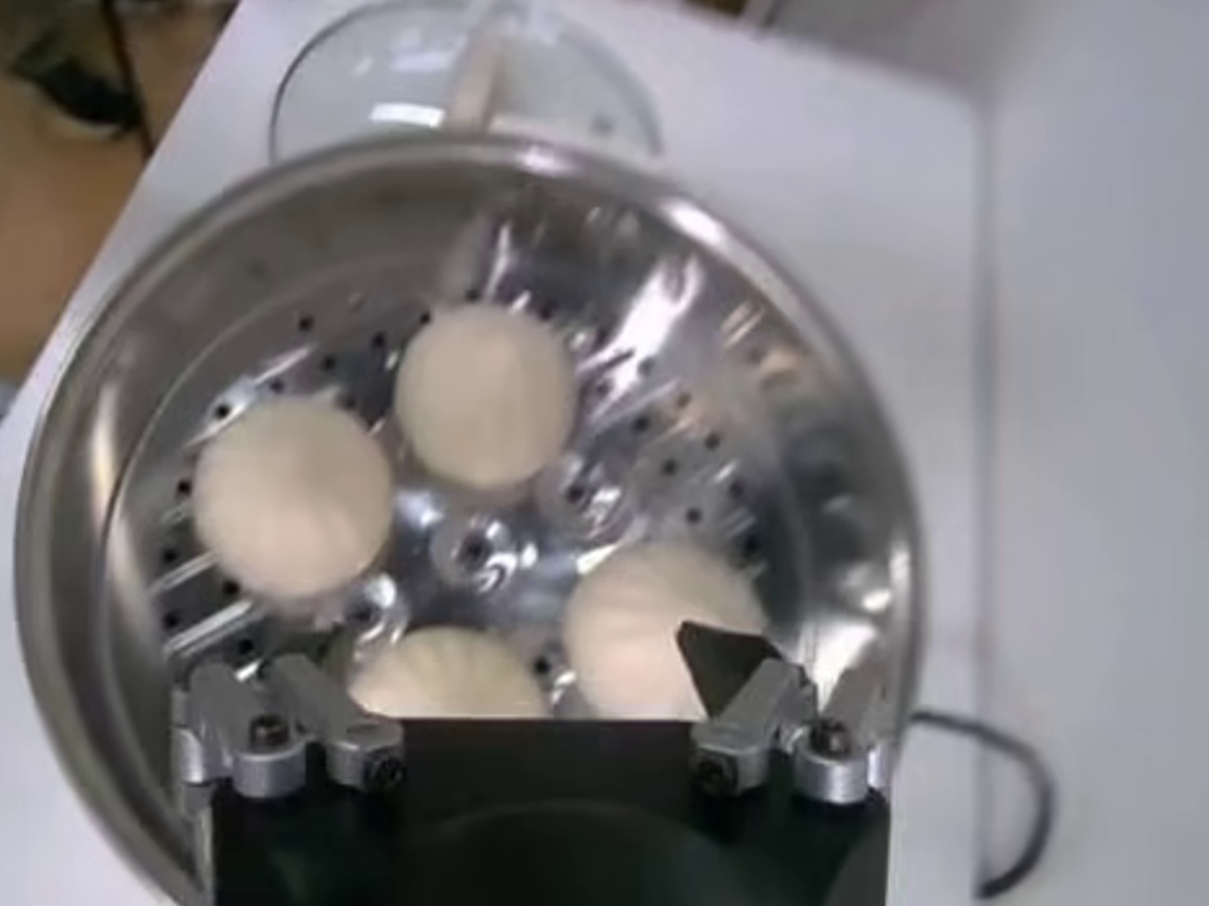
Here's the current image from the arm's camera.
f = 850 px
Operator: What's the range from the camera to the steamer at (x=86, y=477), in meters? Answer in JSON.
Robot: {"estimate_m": 0.297}
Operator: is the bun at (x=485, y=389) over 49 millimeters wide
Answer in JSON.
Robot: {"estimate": true}
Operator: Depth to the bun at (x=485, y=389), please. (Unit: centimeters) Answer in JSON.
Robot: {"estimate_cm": 32.4}
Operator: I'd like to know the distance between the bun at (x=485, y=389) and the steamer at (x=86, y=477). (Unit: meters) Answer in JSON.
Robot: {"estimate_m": 0.146}
